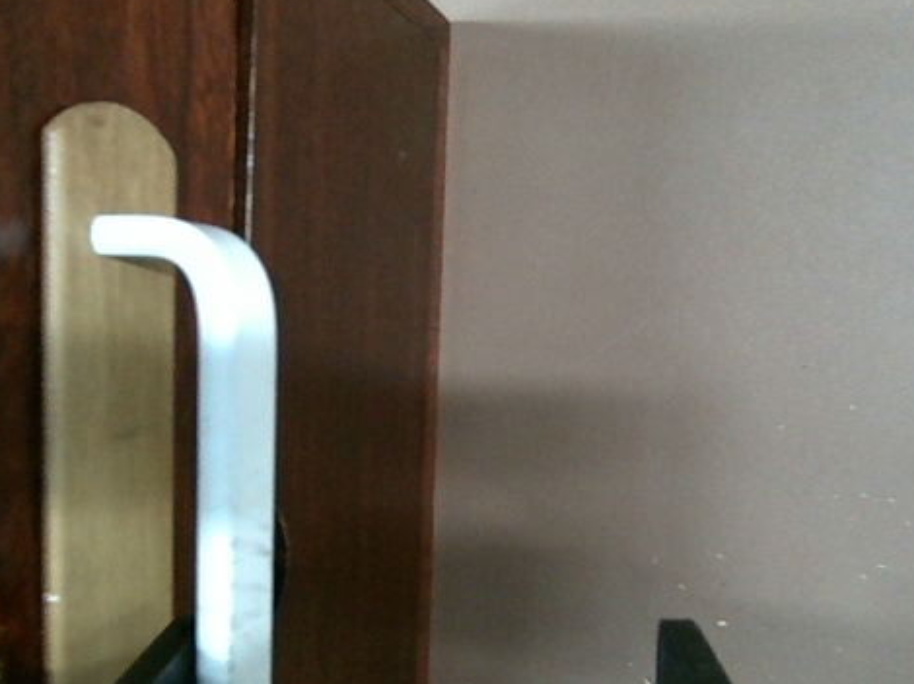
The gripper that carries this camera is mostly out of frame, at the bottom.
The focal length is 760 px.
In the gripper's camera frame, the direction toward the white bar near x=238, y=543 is up.
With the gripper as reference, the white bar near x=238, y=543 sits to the left.
